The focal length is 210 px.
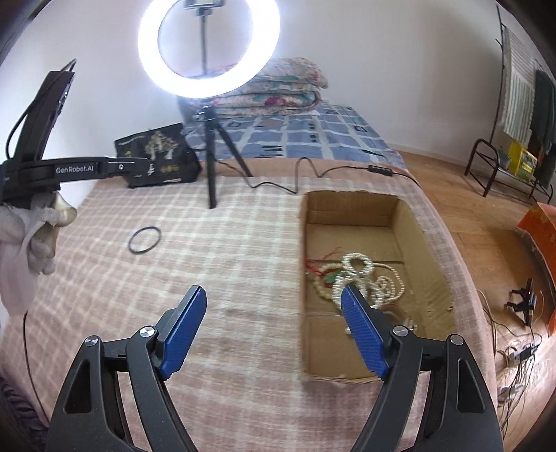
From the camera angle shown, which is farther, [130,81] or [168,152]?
[130,81]

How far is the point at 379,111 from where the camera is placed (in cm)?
127.8

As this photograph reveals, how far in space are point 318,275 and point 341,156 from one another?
1.470 ft

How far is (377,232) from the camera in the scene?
324 millimetres

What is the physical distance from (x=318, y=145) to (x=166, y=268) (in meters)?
0.595

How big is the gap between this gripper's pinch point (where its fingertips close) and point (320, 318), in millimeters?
131

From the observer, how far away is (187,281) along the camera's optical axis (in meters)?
0.281

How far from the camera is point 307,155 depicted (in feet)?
1.962

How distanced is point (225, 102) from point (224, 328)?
1.082 m

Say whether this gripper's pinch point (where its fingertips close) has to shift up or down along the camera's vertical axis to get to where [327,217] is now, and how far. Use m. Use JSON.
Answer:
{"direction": "up", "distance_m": 0.058}

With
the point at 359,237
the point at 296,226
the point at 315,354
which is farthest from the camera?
the point at 296,226

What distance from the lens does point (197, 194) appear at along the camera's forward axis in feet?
1.458

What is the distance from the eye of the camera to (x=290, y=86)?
88.0 cm

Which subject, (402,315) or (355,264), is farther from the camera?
(355,264)

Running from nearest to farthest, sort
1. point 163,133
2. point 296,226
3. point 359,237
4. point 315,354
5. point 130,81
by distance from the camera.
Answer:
point 315,354, point 359,237, point 296,226, point 163,133, point 130,81

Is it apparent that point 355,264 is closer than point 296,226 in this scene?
Yes

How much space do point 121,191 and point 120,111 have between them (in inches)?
15.06

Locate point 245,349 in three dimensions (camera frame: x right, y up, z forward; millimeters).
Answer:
(-32, -133, 211)

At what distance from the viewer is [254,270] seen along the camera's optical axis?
29.2 centimetres

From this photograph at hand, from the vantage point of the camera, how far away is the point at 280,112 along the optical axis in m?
0.992

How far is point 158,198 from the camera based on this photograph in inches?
17.55

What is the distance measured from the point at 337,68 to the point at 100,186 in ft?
5.020

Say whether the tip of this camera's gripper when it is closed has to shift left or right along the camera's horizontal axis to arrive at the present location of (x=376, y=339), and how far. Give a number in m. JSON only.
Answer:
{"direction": "right", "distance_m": 0.039}

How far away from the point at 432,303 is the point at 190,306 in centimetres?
26.2

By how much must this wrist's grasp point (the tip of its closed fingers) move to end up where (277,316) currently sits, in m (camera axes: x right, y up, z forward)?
(0.003, -0.065, 0.112)

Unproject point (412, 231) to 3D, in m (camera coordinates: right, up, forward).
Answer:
(0.203, 0.000, 0.266)

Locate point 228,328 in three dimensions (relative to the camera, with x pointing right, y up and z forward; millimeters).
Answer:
(-53, -115, 230)
